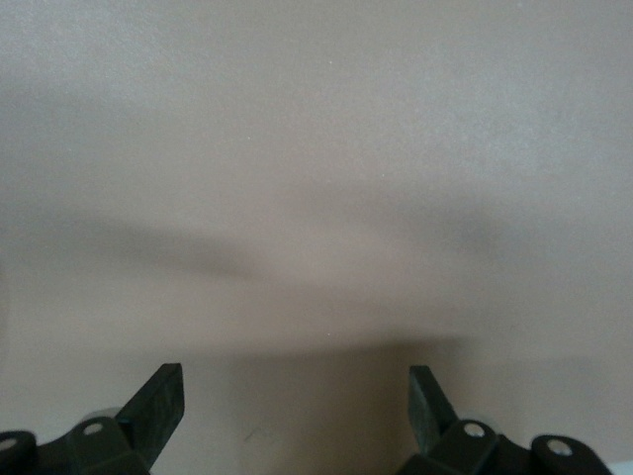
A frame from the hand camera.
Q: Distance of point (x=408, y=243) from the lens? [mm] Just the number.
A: 301
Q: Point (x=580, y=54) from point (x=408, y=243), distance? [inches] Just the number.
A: 7.1
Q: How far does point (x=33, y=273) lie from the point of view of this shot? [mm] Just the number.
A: 276
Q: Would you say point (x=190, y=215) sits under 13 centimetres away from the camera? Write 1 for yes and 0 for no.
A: 0
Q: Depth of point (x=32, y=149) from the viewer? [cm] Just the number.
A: 25.1
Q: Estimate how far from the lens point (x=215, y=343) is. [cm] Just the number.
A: 31.0
